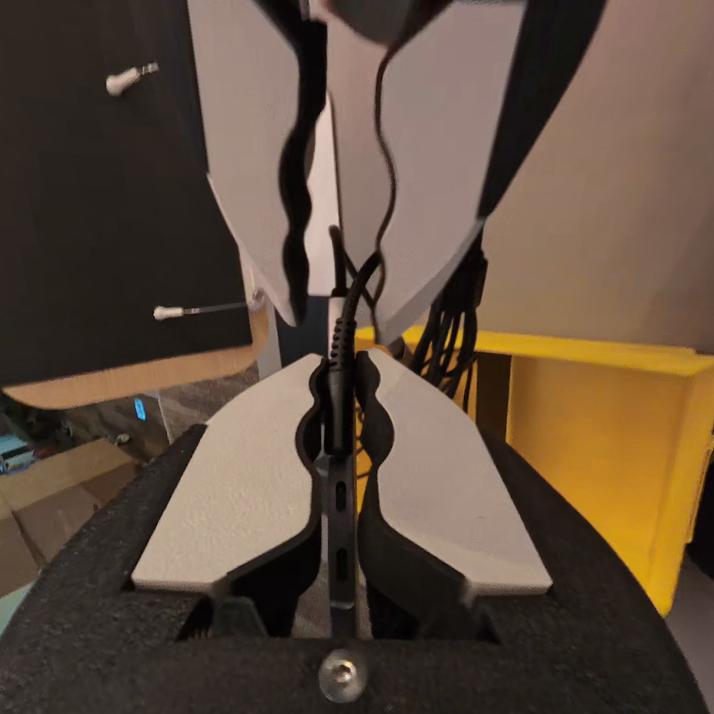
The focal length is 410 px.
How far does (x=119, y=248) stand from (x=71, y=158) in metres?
0.070

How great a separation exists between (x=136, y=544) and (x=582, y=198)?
0.378 meters

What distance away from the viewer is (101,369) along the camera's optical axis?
0.364 m

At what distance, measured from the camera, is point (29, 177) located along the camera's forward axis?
0.319 m

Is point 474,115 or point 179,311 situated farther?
point 179,311

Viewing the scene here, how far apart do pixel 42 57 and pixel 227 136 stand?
32.0 centimetres

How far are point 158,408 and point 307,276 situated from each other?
122.37 inches

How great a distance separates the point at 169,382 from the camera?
395 millimetres

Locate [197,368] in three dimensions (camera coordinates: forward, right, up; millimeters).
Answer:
(405, -158, -14)

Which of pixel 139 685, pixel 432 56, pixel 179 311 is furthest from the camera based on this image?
pixel 179 311

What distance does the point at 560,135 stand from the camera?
1.108 ft

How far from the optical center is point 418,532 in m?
0.069

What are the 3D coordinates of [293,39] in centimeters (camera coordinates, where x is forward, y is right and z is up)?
(9.4, -1.4, 6.8)

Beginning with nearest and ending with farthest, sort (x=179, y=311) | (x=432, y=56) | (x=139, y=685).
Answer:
(x=139, y=685), (x=432, y=56), (x=179, y=311)

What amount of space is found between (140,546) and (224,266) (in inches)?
14.13

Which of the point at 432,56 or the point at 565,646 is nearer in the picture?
the point at 565,646

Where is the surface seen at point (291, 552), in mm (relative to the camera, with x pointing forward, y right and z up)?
(66, -11, -32)

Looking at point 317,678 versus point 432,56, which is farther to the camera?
point 432,56

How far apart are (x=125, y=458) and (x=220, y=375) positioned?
3.062 m

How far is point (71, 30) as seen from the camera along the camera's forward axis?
0.313 metres

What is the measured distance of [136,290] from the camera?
0.364m

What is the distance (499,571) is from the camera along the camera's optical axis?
0.208ft

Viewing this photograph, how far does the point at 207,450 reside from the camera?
0.280 feet
